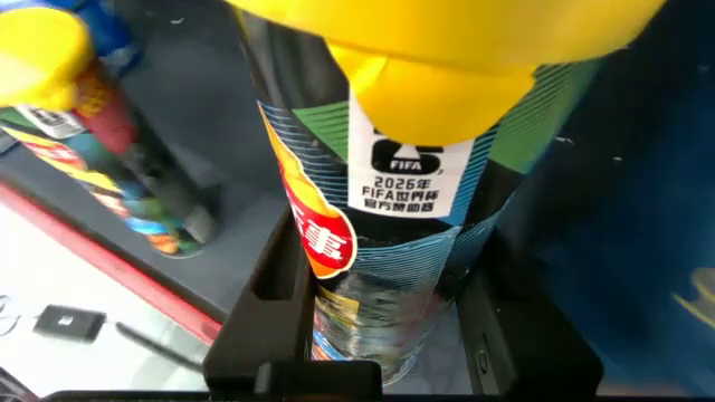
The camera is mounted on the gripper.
which is nearer, the spot at (440, 337) or the spot at (137, 172)
The spot at (137, 172).

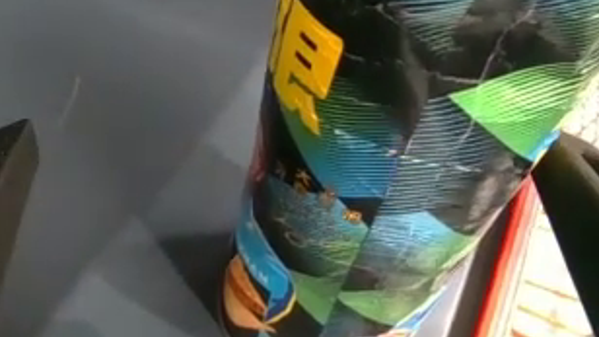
which is nearer, the spot at (543, 172) or the spot at (370, 336)
The spot at (543, 172).

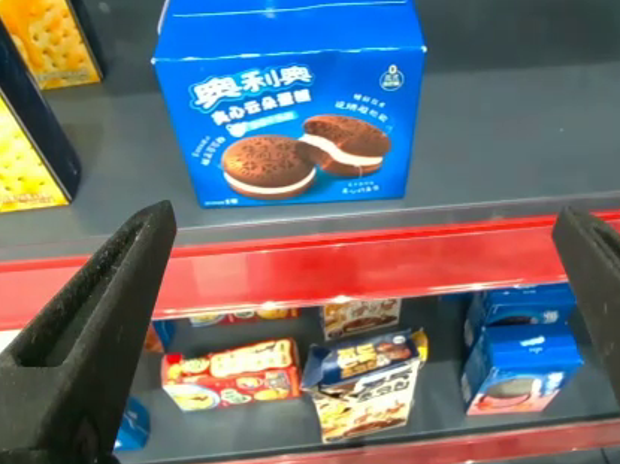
which is nearer, the spot at (280, 372) or the spot at (17, 230)
The spot at (17, 230).

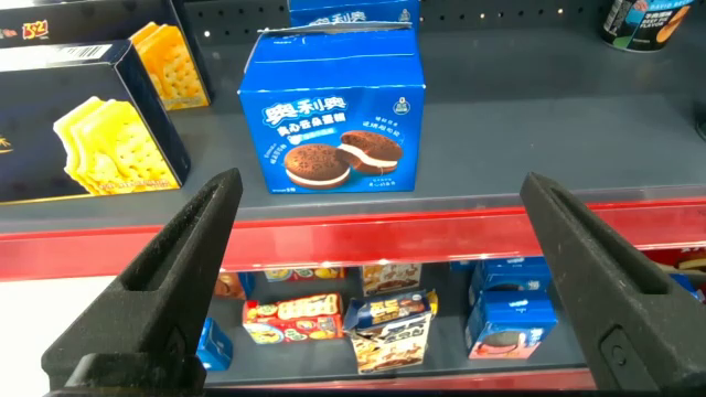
which is nearer, the spot at (564, 223) or the spot at (531, 116)
The spot at (564, 223).

